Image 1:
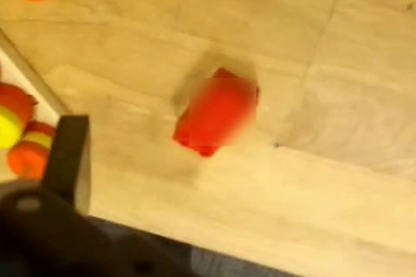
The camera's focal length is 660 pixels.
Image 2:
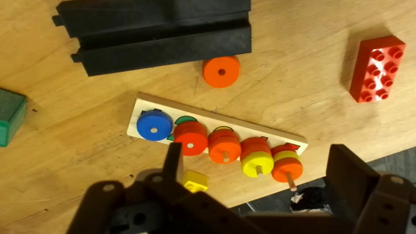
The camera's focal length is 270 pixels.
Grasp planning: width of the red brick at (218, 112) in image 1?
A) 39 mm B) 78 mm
A) 39 mm
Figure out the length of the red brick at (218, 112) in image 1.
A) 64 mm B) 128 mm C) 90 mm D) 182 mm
A) 64 mm
